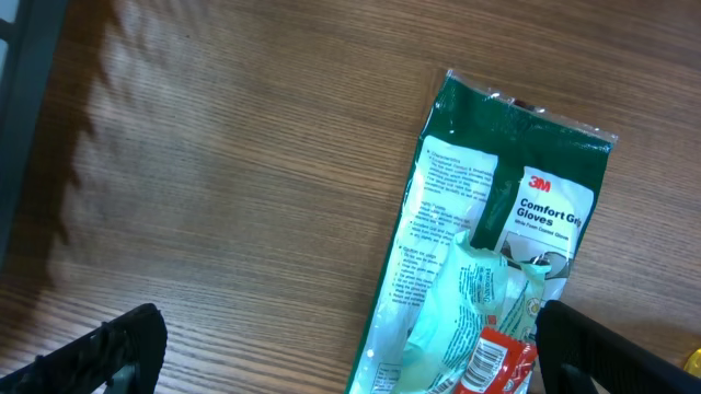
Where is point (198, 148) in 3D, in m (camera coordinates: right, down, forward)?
(-0.104, -0.034, 0.242)

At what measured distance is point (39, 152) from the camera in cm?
23.6

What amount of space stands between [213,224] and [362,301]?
117mm

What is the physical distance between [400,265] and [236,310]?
11.8 centimetres

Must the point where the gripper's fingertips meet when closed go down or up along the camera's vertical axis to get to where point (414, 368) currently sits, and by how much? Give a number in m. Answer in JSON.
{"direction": "down", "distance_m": 0.071}

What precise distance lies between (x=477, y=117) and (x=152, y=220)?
23.3 cm

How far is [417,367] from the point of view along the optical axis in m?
0.216

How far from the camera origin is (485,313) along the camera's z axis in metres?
0.205

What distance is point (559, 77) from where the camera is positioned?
0.257 meters

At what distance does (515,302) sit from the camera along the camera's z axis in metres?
0.212

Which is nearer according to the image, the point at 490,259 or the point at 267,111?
the point at 490,259

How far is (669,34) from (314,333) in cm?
34.0

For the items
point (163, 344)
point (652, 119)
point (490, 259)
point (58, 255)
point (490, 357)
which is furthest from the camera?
point (652, 119)

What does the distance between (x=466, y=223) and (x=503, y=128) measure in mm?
71

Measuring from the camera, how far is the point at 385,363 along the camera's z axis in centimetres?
23.5

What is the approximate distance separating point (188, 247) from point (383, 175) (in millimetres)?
143

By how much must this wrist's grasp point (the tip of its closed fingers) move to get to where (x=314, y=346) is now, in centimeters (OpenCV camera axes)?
(-2.5, 7.1, 15.6)

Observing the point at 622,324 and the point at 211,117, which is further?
the point at 622,324

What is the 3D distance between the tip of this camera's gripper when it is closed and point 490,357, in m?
0.134

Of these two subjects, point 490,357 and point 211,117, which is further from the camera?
point 211,117

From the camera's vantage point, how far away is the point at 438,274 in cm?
23.1

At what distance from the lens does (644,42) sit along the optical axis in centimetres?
26.0

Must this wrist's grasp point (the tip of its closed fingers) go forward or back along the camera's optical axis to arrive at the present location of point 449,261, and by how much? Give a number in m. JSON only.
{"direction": "forward", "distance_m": 0.124}

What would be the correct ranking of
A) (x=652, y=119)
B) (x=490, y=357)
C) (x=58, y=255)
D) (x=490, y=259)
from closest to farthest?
(x=490, y=357), (x=490, y=259), (x=58, y=255), (x=652, y=119)

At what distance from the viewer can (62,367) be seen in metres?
0.062

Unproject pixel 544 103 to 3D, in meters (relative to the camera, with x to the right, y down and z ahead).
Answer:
(0.140, -0.069, 0.257)

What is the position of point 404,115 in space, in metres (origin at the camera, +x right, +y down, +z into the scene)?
(0.037, -0.058, 0.250)
